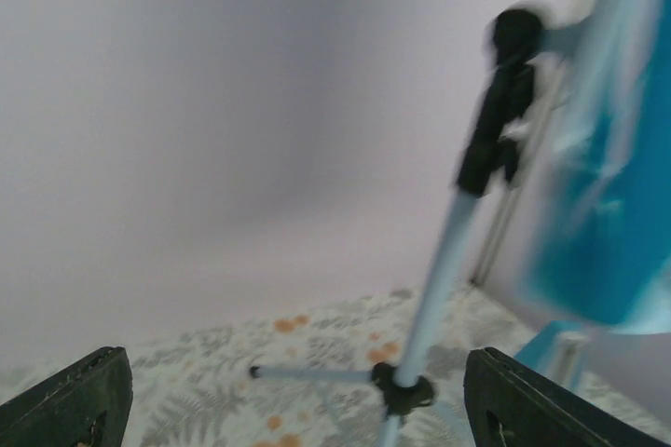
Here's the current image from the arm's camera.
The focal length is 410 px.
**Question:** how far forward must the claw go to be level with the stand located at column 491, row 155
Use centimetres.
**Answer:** about 18.4 cm

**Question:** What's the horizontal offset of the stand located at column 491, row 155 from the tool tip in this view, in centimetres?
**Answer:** 12.5 cm right

